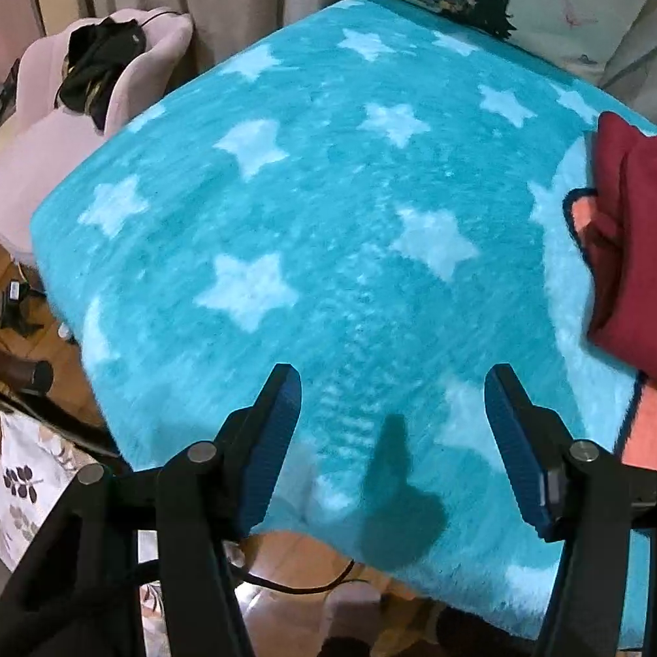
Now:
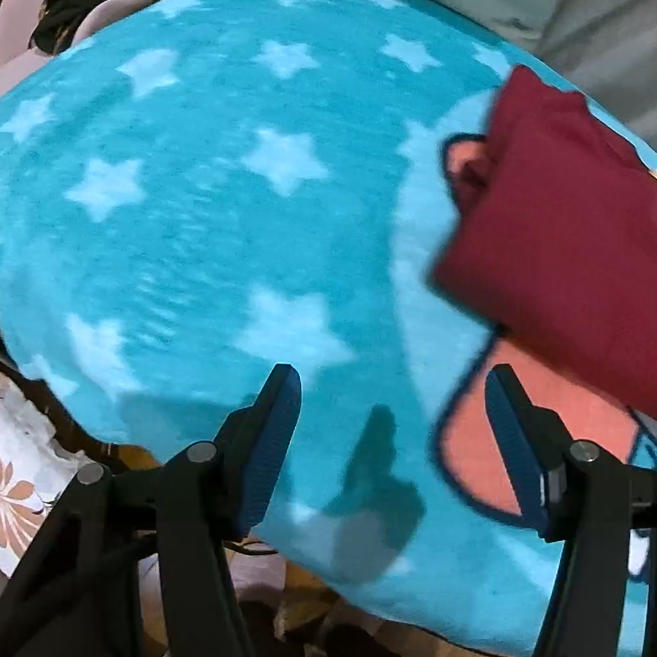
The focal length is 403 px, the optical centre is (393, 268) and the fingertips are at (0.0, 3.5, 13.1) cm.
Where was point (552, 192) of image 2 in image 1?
out of view
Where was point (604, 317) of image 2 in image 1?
out of view
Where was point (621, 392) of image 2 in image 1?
out of view
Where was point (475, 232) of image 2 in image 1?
[626, 300]
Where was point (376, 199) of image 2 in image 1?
[527, 273]
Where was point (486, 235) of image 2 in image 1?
[634, 300]
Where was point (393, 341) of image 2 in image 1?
[568, 408]
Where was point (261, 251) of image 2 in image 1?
[440, 343]
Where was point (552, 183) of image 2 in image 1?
out of view
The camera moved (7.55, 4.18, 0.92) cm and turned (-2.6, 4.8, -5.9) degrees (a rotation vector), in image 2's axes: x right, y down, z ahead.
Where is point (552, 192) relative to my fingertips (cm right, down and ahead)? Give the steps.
Match in image 1: out of view, so can't triangulate
Estimated depth ≈ 24.9 cm
Right of the camera ≈ 10.6 cm
Down from the camera ≈ -5.0 cm
Offset = (right, down, depth) - fingertips = (10.6, -5.0, 24.9) - (0.0, 3.5, 13.1) = (10.6, -8.5, 11.8) cm
Between the fingers? no
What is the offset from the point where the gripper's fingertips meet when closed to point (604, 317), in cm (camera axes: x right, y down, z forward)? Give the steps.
Match in image 1: out of view, so can't triangulate
Estimated depth ≈ 22.4 cm
Right of the camera ≈ 13.1 cm
Down from the camera ≈ 3.1 cm
Offset = (right, down, depth) - fingertips = (13.1, 3.1, 22.4) - (0.0, 3.5, 13.1) = (13.1, -0.4, 9.3) cm
Between the fingers? no
